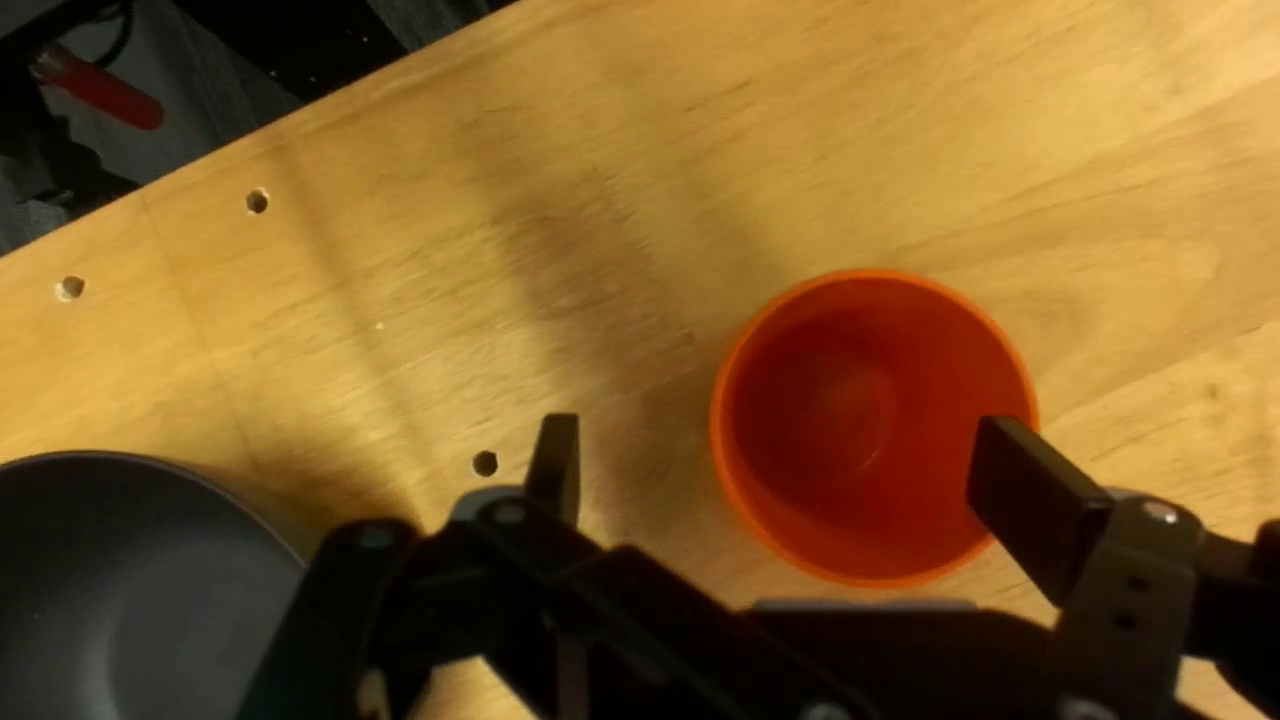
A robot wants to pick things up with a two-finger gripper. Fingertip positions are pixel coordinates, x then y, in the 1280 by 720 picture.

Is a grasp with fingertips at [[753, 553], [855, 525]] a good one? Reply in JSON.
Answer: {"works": false, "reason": "finger_hits_object"}

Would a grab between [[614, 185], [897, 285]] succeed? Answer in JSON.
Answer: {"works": false, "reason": "finger_hits_object"}

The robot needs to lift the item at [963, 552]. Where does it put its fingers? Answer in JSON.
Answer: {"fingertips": [[721, 340], [985, 509]]}

